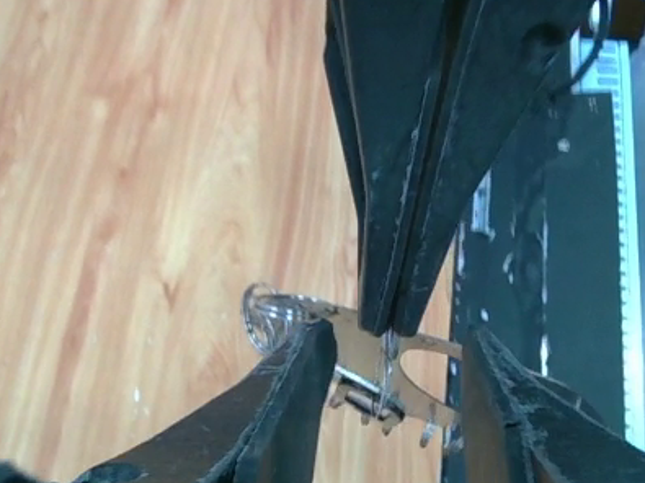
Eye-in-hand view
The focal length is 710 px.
Operator: What is the depth value of the small silvery key at pixel (389, 363) in cm?
Robot: Roughly 17.8 cm.
Operator: does the surface at (314, 93) sit closer to the lens than the surface at (324, 363) does
Reply YES or NO.
Robot: NO.
Operator: Depth to the surface at (25, 247), please. Use cm.
Robot: Roughly 55.4 cm.
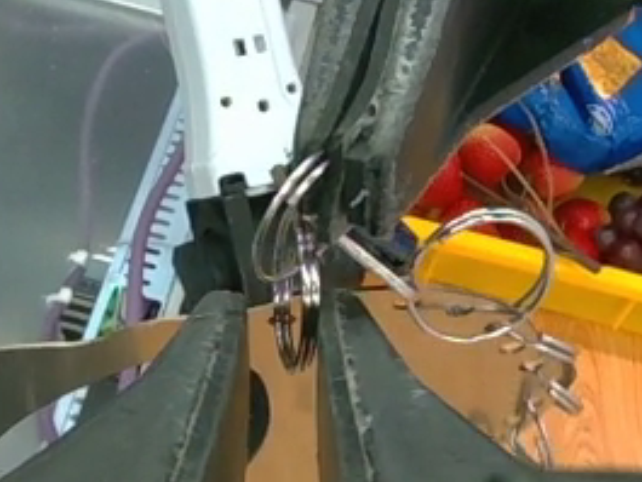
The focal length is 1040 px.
Operator: What is the depth value of the surface at (468, 202) in cm?
Robot: Roughly 65.2 cm.
Operator: does the surface at (260, 182) sit closer to the lens than the surface at (529, 170) does
Reply YES or NO.
Robot: YES.
Operator: Depth to the surface at (493, 250), please. Use cm.
Robot: Roughly 62.4 cm.
